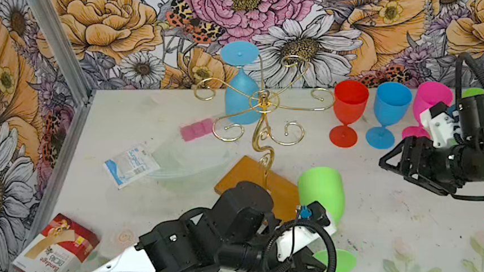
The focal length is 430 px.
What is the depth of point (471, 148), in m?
0.634
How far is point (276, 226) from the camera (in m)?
0.643
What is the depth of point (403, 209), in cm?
100.3
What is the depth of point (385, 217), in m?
0.991
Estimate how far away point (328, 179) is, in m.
0.756
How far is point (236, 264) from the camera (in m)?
0.576
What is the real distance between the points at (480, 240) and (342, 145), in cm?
38.7
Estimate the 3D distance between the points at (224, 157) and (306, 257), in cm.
52.0
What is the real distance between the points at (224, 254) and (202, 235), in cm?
3.9
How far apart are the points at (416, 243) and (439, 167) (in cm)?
34.5
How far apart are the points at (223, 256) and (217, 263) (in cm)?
2.7
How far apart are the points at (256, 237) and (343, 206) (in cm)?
20.6
